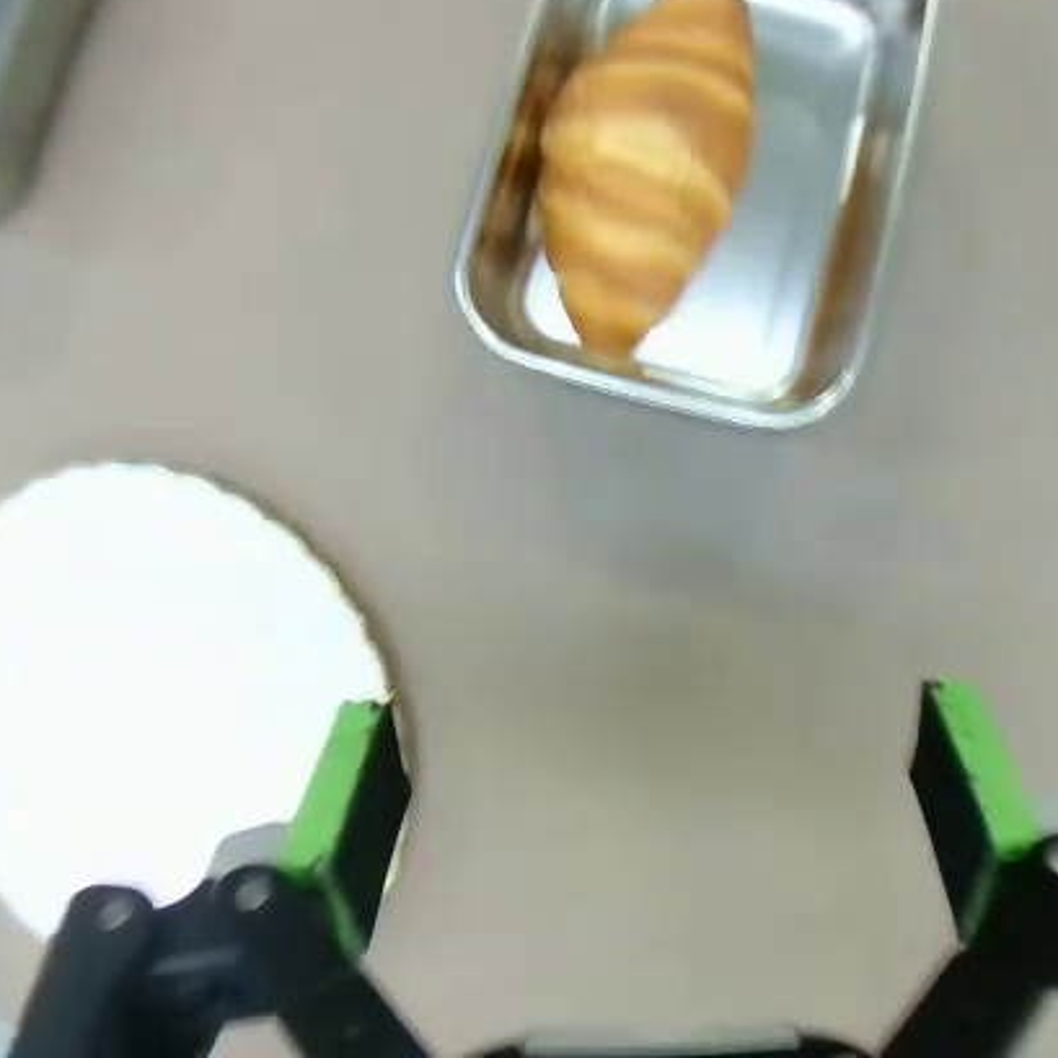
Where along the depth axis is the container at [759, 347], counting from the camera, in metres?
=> The distance between the lens and the container at [759, 347] is 0.327 metres.
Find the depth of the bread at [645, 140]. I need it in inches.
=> The bread at [645, 140] has a depth from the camera of 10.9 inches.
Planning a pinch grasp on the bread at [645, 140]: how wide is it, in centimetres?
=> Width-wise, the bread at [645, 140] comes in at 6.7 centimetres.
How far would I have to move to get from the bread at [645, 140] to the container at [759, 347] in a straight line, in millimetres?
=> In the real scene, the bread at [645, 140] and the container at [759, 347] are separated by 87 millimetres, point to point.
